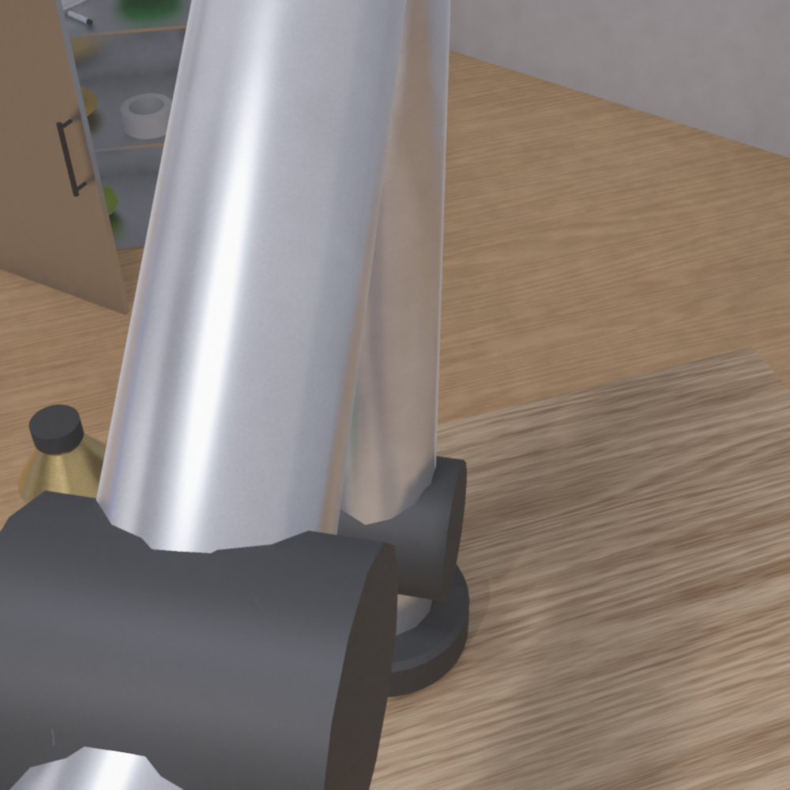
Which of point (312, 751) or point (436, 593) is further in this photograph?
point (436, 593)

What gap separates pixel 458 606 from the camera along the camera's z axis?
29.20 inches

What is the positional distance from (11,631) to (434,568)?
401 mm

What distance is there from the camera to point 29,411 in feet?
7.476

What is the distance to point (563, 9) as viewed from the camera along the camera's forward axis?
3050mm

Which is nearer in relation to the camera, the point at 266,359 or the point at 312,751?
the point at 312,751

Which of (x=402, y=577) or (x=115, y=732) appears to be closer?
(x=115, y=732)

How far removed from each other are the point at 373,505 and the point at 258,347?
35.8 centimetres

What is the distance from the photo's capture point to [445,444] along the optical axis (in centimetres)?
89.7

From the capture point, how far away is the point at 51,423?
0.700m

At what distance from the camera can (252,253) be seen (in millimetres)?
305

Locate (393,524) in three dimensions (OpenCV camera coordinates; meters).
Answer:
(-0.001, 0.073, 0.656)

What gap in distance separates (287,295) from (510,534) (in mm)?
550

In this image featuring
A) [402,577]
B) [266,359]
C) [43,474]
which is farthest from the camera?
[43,474]

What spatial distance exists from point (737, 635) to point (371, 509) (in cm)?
27.7

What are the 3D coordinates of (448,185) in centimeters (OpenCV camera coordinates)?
(12.9, -50.8, 283.7)

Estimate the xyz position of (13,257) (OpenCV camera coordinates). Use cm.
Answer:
(-83.3, -30.1, 256.0)

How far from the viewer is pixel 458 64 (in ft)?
10.790

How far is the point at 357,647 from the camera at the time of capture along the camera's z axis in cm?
27.8

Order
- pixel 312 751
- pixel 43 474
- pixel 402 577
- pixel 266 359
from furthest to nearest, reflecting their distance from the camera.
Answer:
pixel 43 474, pixel 402 577, pixel 266 359, pixel 312 751

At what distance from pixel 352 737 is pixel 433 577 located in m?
0.373

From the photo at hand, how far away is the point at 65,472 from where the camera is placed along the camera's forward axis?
70.5cm

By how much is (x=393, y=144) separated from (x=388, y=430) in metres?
0.163
